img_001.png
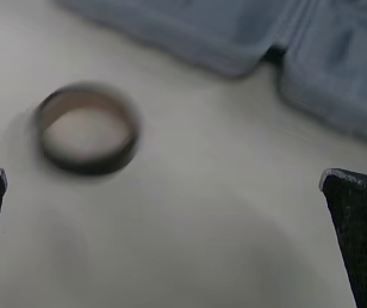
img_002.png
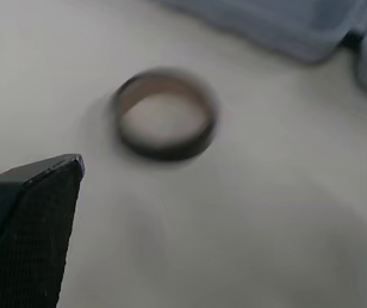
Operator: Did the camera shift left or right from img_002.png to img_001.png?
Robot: Right.
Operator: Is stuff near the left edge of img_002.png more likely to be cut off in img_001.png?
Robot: Yes.
